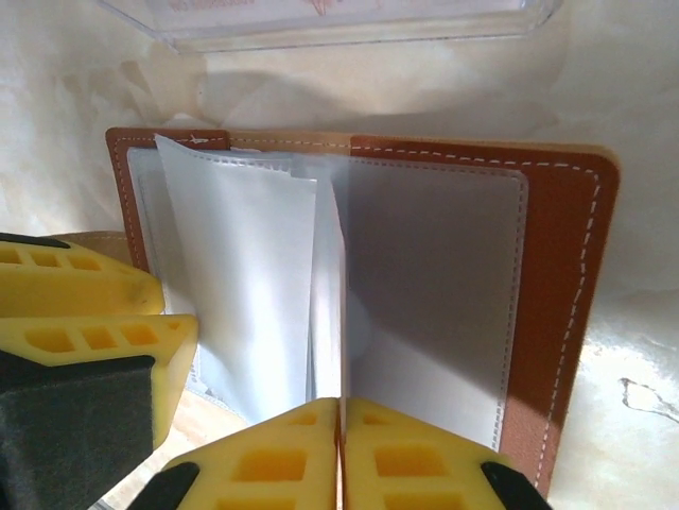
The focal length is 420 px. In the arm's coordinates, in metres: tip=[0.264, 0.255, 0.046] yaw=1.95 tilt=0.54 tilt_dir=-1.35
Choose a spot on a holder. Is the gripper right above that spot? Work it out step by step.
Holder: pixel (562, 275)
Where the gripper would land: (397, 349)
Error right in the picture ≈ 0.037 m
Error up in the picture ≈ 0.031 m
Picture right, in the arm's axes = (cos(yaw), sin(yaw)) = (cos(1.95), sin(1.95)) = (-0.370, 0.929)
Picture up, in the arm's axes = (-sin(yaw), cos(yaw)) = (-0.929, -0.370)
Move = error right × picture right + error up × picture up = 0.037 × (-0.370, 0.929) + 0.031 × (-0.929, -0.370) = (-0.042, 0.023) m
Goal = tip + move = (0.264, 0.255) + (-0.042, 0.023) = (0.222, 0.278) m
Length of the move = √((-0.042)² + 0.023²) = 0.048 m
Lined up (within 0.02 m)? 0.048 ≥ 0.02, so no
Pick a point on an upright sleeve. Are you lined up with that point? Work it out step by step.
Upright sleeve: pixel (330, 287)
Where the gripper would land: (397, 349)
Error right in the picture ≈ -0.018 m
Error up in the picture ≈ 0.017 m
Picture right, in the arm's axes = (cos(yaw), sin(yaw)) = (cos(1.95), sin(1.95)) = (-0.370, 0.929)
Picture up, in the arm's axes = (-sin(yaw), cos(yaw)) = (-0.929, -0.370)
Move = error right × picture right + error up × picture up = -0.018 × (-0.370, 0.929) + 0.017 × (-0.929, -0.370) = (-0.009, -0.023) m
Goal = tip + move = (0.264, 0.255) + (-0.009, -0.023) = (0.255, 0.232) m
Length of the move = √((-0.009)² + (-0.023)²) = 0.025 m
Lined up (within 0.02 m)? 0.025 ≥ 0.02, so no
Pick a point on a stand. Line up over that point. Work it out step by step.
Stand: pixel (340, 20)
Where the gripper would land: (397, 349)
Error right in the picture ≈ -0.021 m
Error up in the picture ≈ 0.084 m
Picture right, in the arm's axes = (cos(yaw), sin(yaw)) = (cos(1.95), sin(1.95)) = (-0.370, 0.929)
Picture up, in the arm's axes = (-sin(yaw), cos(yaw)) = (-0.929, -0.370)
Move = error right × picture right + error up × picture up = -0.021 × (-0.370, 0.929) + 0.084 × (-0.929, -0.370) = (-0.070, -0.051) m
Goal = tip + move = (0.264, 0.255) + (-0.070, -0.051) = (0.194, 0.204) m
Length of the move = √((-0.070)² + (-0.051)²) = 0.087 m
Lined up before the move (within 0.02 m)? 0.087 ≥ 0.02, so no
